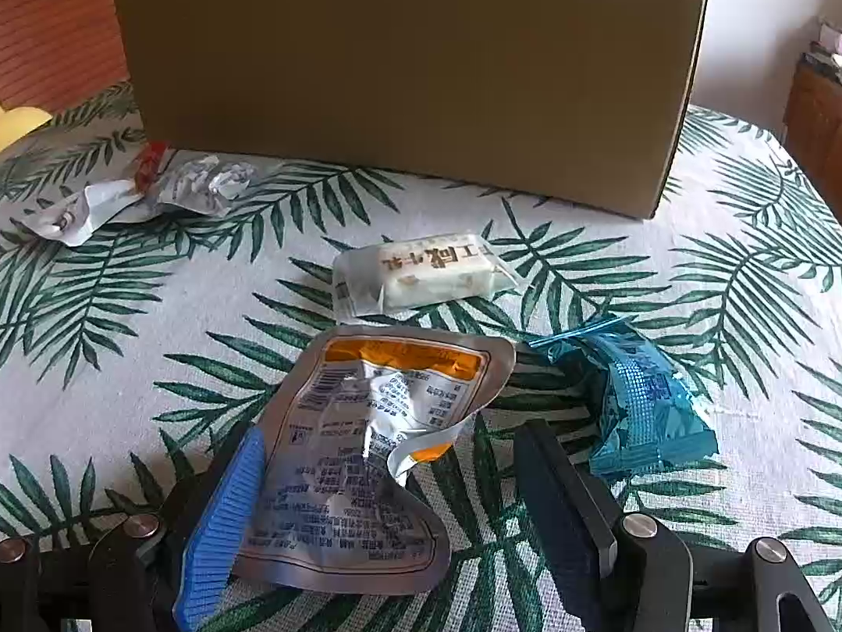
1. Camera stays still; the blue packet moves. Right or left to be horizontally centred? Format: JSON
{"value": "left"}
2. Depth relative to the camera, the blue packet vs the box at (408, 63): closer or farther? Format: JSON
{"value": "closer"}
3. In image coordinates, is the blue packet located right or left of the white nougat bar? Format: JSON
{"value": "right"}
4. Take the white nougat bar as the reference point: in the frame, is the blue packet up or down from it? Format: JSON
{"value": "down"}
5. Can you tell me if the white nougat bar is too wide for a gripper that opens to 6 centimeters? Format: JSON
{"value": false}
